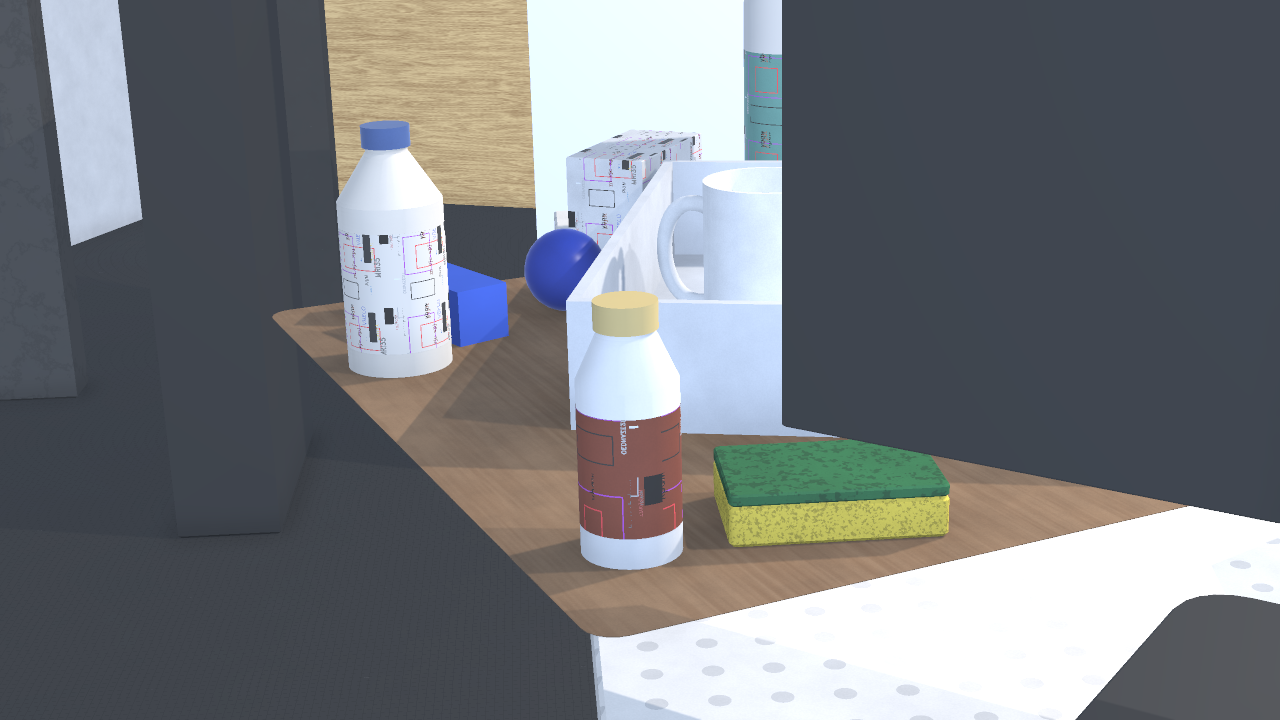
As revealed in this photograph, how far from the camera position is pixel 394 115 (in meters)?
4.464

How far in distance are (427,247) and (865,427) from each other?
426 mm

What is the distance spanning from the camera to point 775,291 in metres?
1.049

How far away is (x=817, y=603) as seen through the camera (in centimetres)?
76.4

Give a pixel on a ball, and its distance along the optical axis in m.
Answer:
[558, 265], 1.185 m

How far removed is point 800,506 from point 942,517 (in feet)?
0.222

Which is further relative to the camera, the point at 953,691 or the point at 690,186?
the point at 690,186

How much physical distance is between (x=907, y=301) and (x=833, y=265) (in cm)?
3.5

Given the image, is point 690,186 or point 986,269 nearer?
point 986,269

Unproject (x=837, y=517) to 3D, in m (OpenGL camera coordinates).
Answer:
(0.092, -0.074, -0.820)

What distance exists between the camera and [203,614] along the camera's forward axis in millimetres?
2206

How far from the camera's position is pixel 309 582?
2.290m

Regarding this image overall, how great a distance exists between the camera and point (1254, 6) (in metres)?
0.588

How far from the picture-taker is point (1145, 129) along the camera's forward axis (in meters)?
0.620

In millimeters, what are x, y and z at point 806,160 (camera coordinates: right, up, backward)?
(67, 80, -701)

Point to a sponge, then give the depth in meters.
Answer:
(827, 493), 0.816 meters

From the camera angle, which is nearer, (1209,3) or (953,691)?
(1209,3)

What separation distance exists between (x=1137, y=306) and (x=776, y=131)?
2.426 feet

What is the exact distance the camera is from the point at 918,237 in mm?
682
